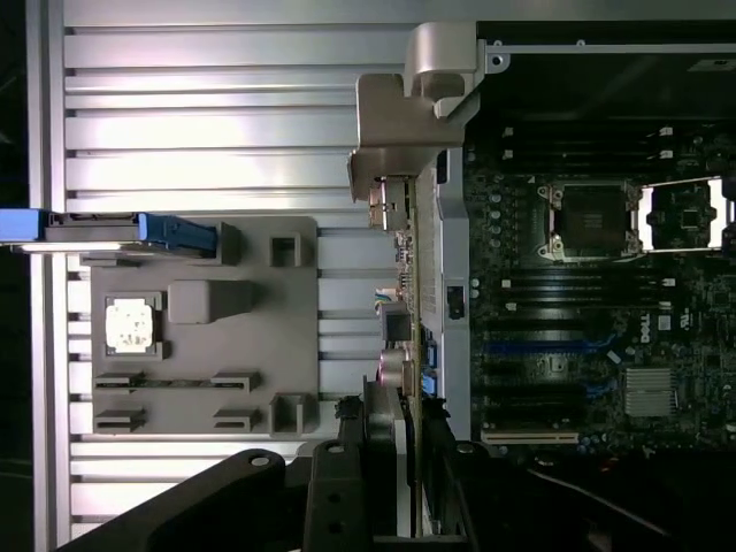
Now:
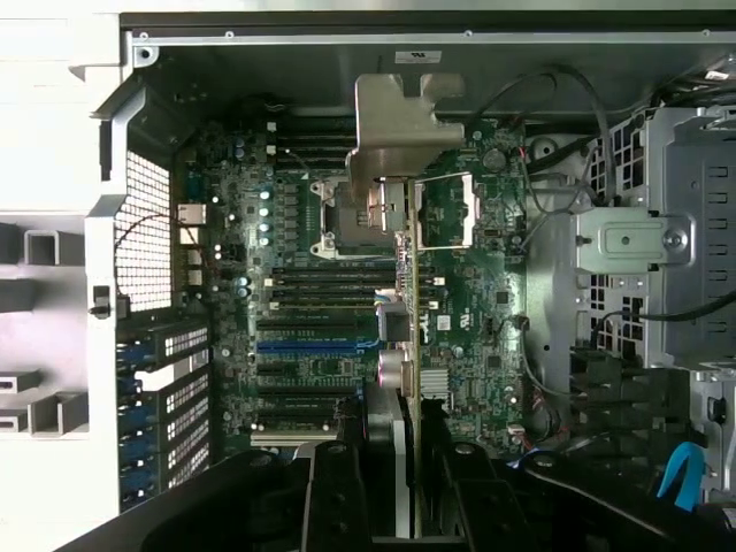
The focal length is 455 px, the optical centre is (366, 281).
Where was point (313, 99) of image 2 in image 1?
[555, 105]
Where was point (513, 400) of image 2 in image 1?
[731, 398]
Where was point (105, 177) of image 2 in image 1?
[440, 180]
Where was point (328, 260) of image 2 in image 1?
[555, 262]
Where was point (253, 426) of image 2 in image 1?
[485, 424]
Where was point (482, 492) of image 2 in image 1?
on the gripper
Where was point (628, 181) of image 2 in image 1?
out of view
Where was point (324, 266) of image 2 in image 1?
[551, 267]
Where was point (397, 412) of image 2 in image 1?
on the gripper
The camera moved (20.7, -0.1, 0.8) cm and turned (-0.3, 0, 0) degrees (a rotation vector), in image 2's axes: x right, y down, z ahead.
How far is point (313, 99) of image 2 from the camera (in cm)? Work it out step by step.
Same point in image 1: (555, 105)
Lens distortion: small
Corrected for the turn = (555, 105) rotated by (0.3, 0, 0) degrees = (555, 102)
Shift in x = 555 - 313 = 242 px
Pixels from centre = 555 - 366 = 189 px
Depth = (focal length * move right - pixels from centre * move ahead) / shift = (455 * 20.7 - 189 * 0.8) / 242 = (9418.5 - 151.2) / 242 = 9267.3 / 242 = 38.3 cm
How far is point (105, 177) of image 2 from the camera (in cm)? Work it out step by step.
Same point in image 1: (440, 180)
Lens distortion: small
Corrected for the turn = (440, 180) rotated by (0.3, 0, 0) degrees = (440, 177)
Shift in x = 440 - 105 = 335 px
Pixels from centre = 440 - 366 = 74 px
Depth = (focal length * move right - pixels from centre * move ahead) / shift = (455 * 20.7 - 74 * 0.8) / 335 = (9418.5 - 59.2) / 335 = 9359.3 / 335 = 27.9 cm
